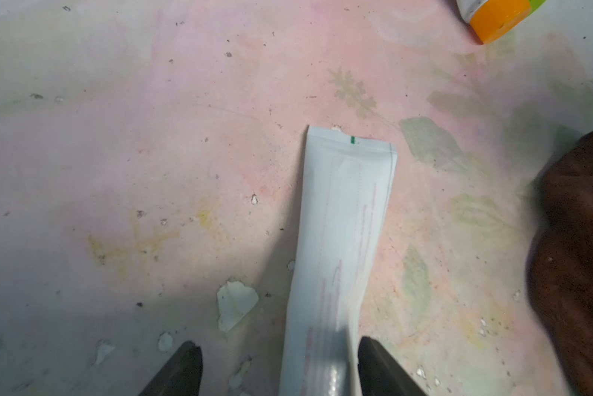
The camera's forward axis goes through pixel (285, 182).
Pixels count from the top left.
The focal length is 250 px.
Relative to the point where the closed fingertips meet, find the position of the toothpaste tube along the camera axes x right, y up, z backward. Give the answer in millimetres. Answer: 29, 34, -24
